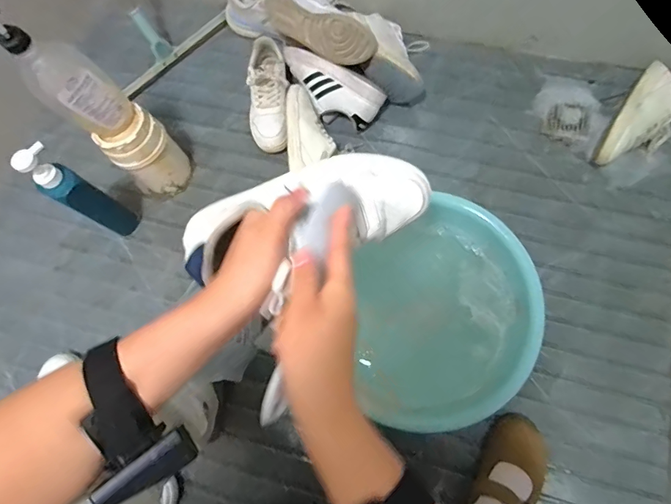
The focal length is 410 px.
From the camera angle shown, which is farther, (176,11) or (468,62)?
(176,11)

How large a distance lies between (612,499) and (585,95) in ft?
2.51

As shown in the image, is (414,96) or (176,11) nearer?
(414,96)

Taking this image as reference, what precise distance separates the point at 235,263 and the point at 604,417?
0.71 m

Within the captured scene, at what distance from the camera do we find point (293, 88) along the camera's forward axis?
85.3cm

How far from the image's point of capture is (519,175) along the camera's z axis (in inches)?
33.04

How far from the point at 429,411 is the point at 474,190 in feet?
1.47

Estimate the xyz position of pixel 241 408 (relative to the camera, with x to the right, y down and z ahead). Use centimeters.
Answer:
(-17.3, 29.0, 77.7)

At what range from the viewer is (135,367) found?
29.7 cm

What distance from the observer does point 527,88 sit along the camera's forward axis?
0.88 m

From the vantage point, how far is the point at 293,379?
28.1cm

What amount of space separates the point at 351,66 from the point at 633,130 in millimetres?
561

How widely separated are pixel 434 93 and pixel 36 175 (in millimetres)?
779

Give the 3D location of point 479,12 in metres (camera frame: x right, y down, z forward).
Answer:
(0.313, -0.519, 0.870)

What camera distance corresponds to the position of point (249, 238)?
13.21 inches

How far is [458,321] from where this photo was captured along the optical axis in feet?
2.37

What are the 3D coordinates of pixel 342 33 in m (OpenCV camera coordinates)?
(0.015, -0.442, 0.822)

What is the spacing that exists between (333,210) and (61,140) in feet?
2.92

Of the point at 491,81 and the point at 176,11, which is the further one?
the point at 176,11

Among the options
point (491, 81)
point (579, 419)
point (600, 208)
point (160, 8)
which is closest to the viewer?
point (579, 419)

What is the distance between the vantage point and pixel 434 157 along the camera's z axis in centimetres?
86.6

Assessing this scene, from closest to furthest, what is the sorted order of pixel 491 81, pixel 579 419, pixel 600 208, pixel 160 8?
pixel 579 419 < pixel 600 208 < pixel 491 81 < pixel 160 8

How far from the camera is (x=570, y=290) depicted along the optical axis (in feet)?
2.50
